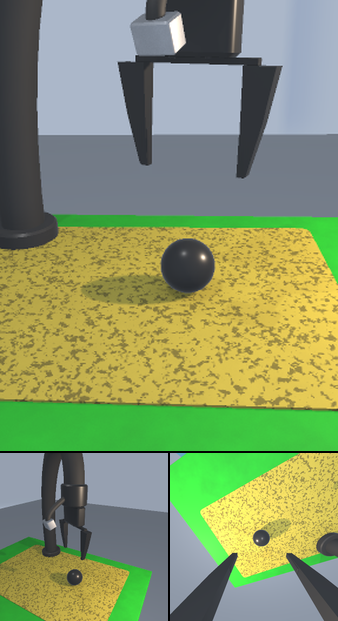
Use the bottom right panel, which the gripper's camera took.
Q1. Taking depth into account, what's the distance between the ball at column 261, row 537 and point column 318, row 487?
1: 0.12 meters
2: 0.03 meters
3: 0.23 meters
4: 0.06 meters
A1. 3: 0.23 meters

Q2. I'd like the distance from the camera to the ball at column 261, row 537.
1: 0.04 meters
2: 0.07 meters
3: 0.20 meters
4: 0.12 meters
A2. 3: 0.20 meters

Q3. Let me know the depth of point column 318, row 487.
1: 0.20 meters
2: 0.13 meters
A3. 1: 0.20 meters

